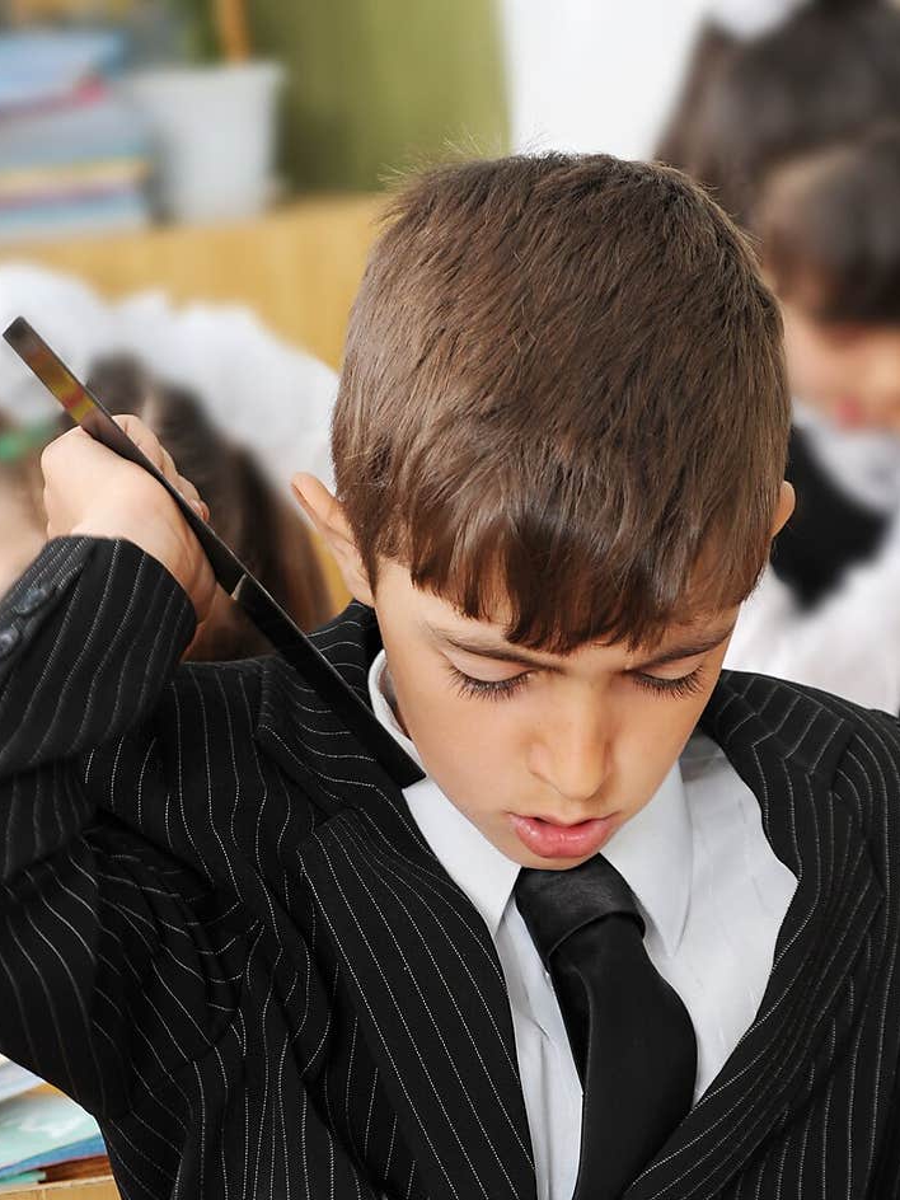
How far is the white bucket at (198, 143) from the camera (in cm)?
196.1
